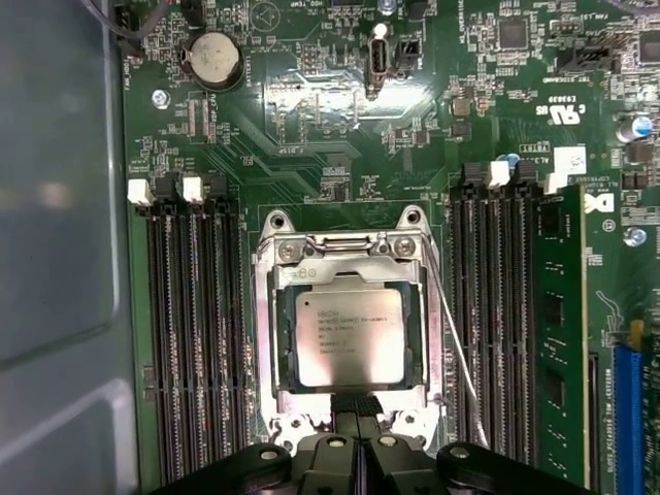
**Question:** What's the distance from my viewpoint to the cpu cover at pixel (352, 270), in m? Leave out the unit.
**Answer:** 0.162

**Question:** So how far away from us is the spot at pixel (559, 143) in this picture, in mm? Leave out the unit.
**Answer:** 168

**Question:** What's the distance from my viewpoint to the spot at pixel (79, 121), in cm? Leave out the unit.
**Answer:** 14.3

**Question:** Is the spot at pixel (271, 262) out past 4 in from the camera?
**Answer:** Yes

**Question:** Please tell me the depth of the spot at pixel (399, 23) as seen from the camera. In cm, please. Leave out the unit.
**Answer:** 16.7

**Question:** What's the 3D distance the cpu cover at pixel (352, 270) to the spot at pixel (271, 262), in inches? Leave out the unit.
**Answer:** 1.3

